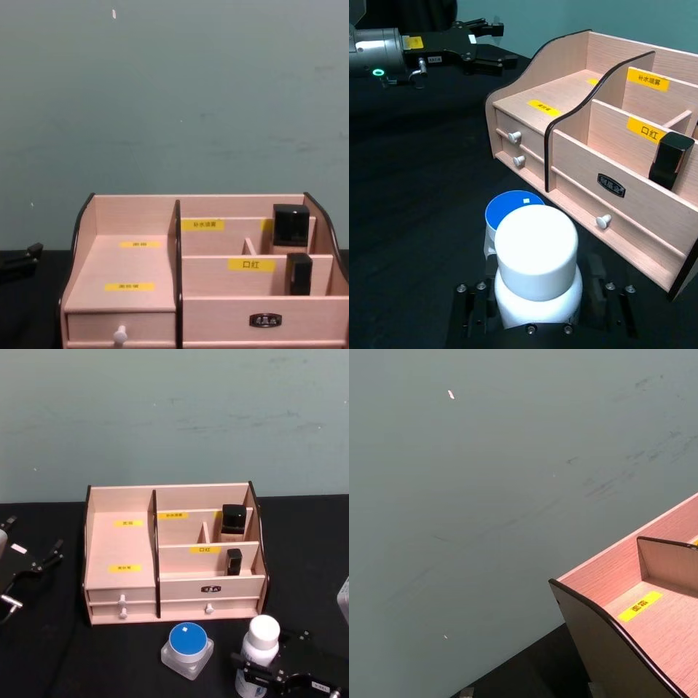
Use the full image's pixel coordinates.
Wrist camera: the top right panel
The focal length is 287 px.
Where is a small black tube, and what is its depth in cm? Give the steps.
Location: (669, 160)
Edge pixels: (660, 184), (680, 134)
Size in pixels = sqrt((680 - 660)^2 + (184 - 134)^2) = 54 px
Actual size ≈ 4.2 cm
Distance = focal length * actual size / size in pixels = 287 * 4.2 / 54 = 22.3 cm
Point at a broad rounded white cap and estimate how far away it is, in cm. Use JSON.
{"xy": [537, 255], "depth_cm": 11.3}
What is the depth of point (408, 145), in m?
0.45
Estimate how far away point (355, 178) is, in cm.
38.6
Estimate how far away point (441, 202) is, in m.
0.34
